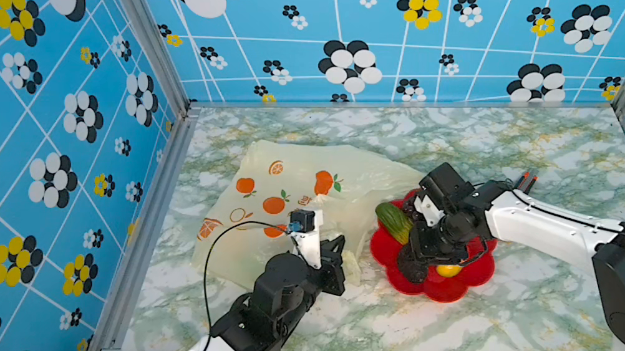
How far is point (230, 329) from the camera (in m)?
0.615
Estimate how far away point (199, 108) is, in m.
1.239
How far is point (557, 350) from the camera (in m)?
0.839
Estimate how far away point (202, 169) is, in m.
1.103
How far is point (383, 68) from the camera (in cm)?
118.6
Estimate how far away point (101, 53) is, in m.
0.925
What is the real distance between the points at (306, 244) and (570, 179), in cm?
67.6
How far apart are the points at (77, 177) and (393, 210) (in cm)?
60.2
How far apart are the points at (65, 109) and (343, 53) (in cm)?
60.1
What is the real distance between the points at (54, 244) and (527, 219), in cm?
77.7
